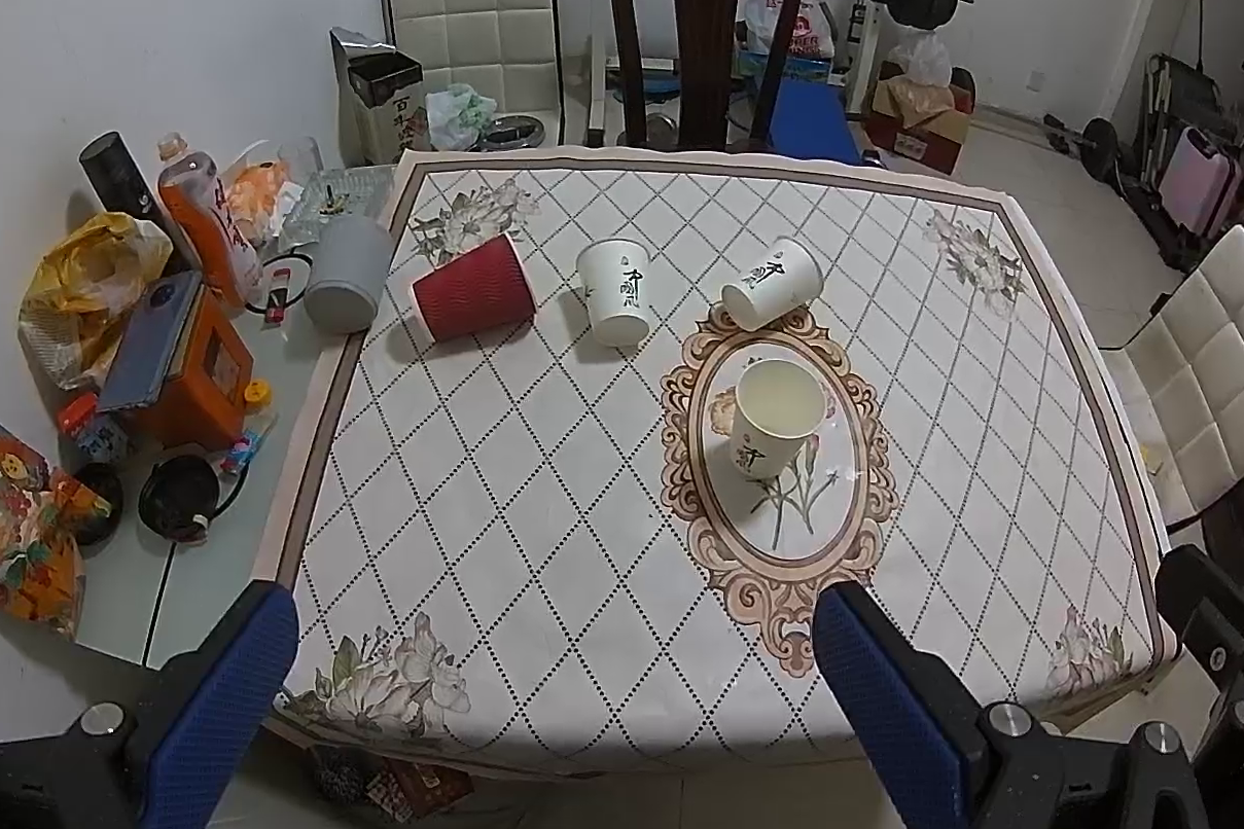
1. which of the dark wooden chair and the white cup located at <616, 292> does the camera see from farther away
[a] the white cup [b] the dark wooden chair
b
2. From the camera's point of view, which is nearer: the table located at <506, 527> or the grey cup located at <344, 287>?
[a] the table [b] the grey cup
a
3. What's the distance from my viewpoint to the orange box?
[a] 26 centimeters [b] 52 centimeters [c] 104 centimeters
b
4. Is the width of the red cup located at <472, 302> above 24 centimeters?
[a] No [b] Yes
a
